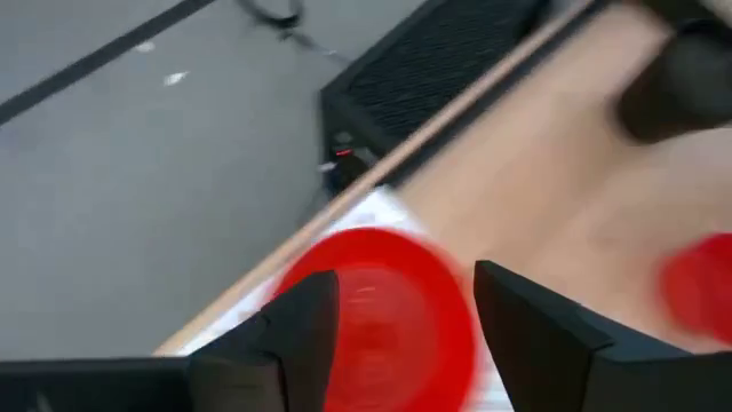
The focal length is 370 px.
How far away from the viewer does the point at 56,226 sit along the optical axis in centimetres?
111.5

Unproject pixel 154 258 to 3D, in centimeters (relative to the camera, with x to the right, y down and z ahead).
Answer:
(-65.1, 14.7, 111.8)

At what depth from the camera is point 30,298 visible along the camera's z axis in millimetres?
1058

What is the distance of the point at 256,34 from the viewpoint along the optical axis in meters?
1.355

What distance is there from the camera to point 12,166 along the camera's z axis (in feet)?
3.761

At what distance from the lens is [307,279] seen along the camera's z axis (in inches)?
3.68

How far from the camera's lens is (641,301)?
399 mm

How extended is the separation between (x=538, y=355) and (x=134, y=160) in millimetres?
1383

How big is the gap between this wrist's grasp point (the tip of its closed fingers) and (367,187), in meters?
0.274

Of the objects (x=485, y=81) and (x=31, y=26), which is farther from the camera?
(x=31, y=26)

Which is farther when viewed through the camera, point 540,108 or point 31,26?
point 31,26

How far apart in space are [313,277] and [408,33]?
77.2 cm

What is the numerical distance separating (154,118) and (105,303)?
1.987ft

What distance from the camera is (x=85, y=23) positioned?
1303 millimetres

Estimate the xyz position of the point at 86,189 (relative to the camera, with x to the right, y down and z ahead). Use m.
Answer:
(-0.889, -0.064, 1.152)

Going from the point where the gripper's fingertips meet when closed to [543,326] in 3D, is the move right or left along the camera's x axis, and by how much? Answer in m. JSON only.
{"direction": "right", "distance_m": 0.023}

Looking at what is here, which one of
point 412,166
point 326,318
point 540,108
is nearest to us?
point 326,318

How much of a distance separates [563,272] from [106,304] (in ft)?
3.952

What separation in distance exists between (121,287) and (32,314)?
0.793 ft

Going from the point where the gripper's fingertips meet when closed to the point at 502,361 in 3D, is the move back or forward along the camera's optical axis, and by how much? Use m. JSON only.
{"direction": "back", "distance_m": 0.021}

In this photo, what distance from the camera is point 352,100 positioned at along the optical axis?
0.712 m

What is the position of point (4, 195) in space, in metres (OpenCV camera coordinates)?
(-1.117, -0.045, 1.123)

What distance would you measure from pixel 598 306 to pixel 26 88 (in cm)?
168.4

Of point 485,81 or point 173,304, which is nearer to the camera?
point 485,81

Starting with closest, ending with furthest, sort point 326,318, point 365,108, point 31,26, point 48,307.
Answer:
point 326,318
point 365,108
point 48,307
point 31,26

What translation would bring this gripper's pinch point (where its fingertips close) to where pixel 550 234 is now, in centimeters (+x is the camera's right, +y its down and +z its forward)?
(19.1, 0.8, 29.8)

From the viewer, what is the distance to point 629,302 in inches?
15.65
